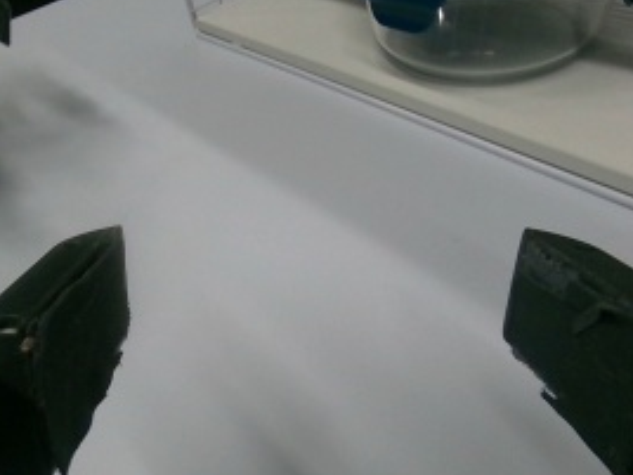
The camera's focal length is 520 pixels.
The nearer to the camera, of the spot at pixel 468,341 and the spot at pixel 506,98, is the spot at pixel 468,341.
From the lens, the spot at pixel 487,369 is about 7 inches away.
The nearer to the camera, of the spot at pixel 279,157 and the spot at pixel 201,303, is the spot at pixel 201,303.
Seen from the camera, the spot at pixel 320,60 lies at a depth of 13 inches.
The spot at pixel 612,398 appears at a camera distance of 3 inches.
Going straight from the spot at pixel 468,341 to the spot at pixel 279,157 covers 6 inches.
